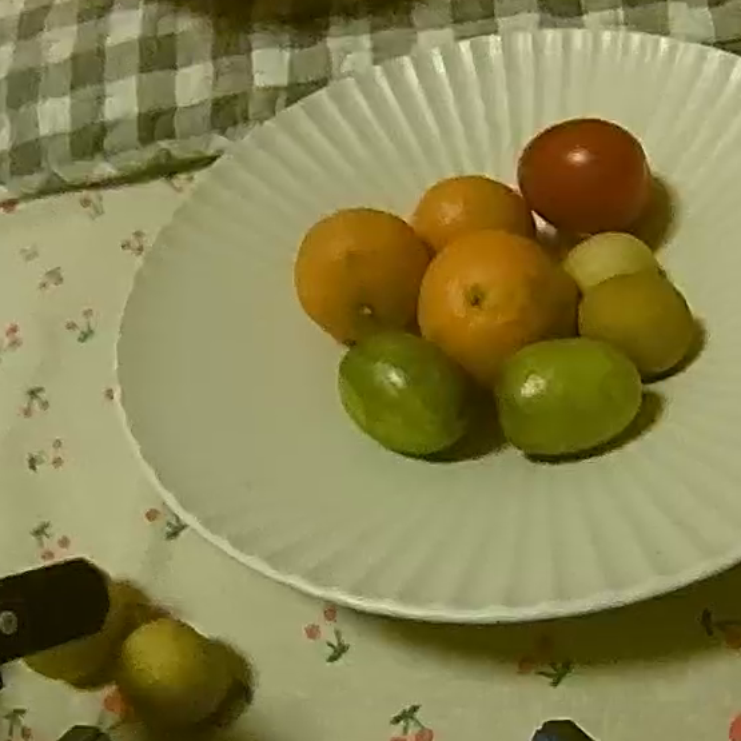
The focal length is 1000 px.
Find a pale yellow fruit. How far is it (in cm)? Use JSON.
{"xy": [178, 676], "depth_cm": 22.9}
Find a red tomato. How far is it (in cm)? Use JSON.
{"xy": [586, 175], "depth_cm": 25.4}
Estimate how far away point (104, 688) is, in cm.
25.1
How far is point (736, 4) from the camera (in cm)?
29.2
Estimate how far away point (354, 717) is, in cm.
22.7
